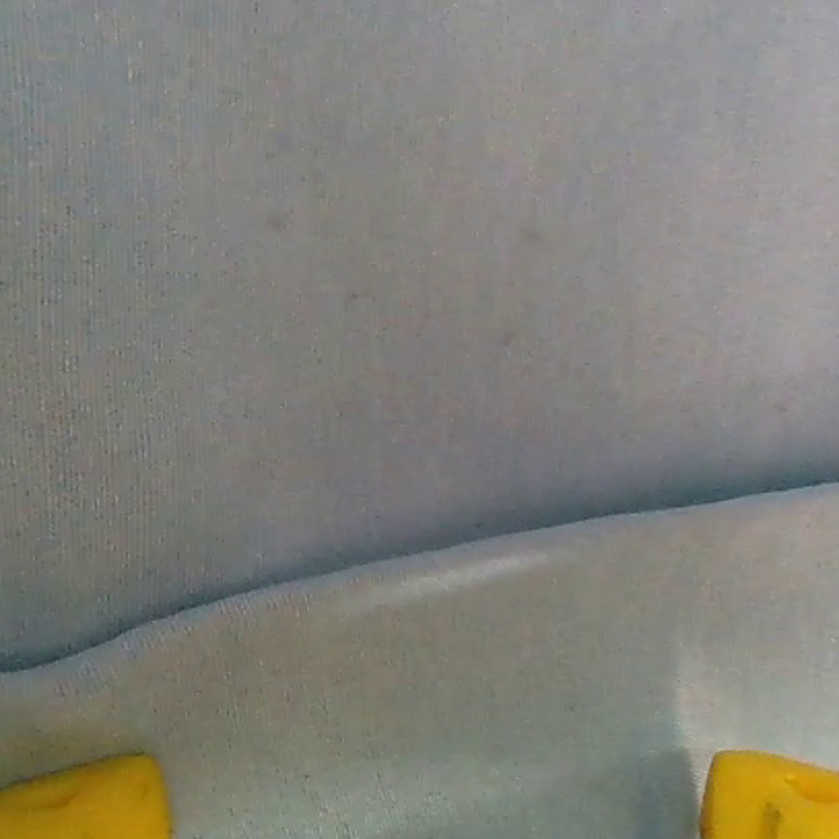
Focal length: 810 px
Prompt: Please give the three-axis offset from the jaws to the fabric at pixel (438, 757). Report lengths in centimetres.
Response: Approximately 0.1 cm to the right, 0.2 cm up and 0.4 cm forward.

